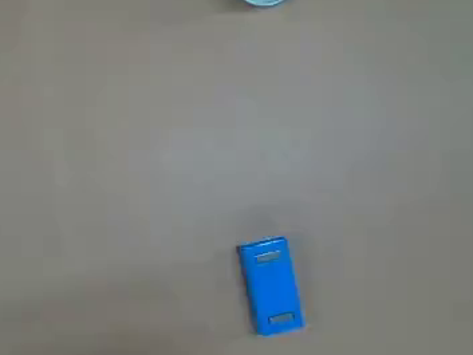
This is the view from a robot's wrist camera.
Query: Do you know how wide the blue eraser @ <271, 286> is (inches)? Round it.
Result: Best guess: 2in.
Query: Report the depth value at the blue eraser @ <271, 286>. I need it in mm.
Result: I'd estimate 598mm.
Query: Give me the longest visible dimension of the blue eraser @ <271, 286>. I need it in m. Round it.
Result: It's about 0.11m long.
